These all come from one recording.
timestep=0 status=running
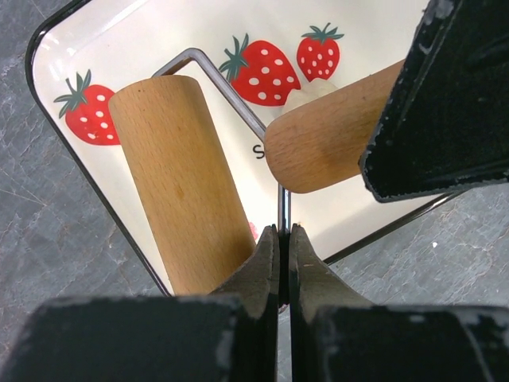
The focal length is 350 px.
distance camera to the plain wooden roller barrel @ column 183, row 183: 0.136 metres
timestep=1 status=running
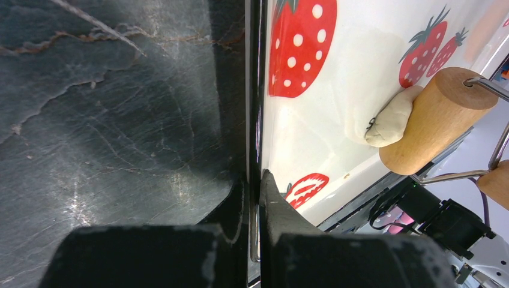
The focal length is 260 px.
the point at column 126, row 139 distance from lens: 0.090 metres
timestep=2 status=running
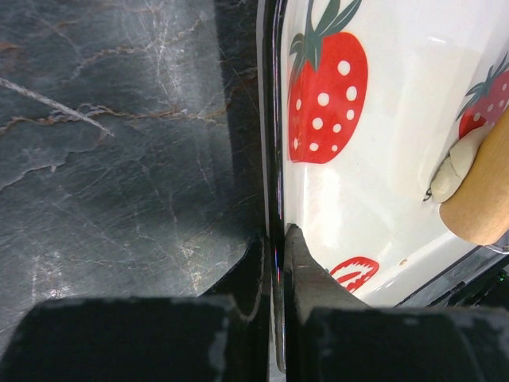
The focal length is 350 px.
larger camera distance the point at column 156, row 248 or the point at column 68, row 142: the point at column 156, row 248
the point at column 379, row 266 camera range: 0.242 metres
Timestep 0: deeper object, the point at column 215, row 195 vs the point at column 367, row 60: the point at column 367, row 60
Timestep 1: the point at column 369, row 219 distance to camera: 0.512 metres
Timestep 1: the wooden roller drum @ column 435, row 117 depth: 0.181 metres
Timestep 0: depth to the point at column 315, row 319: 0.040 metres
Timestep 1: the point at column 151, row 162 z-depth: 0.103 metres
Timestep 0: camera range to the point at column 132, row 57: 0.280 metres
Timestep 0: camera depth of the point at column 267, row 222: 0.282 metres
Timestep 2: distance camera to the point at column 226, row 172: 0.123 metres
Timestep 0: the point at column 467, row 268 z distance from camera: 0.264 metres
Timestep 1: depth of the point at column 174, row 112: 0.095 metres
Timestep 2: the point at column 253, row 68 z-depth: 0.105 metres
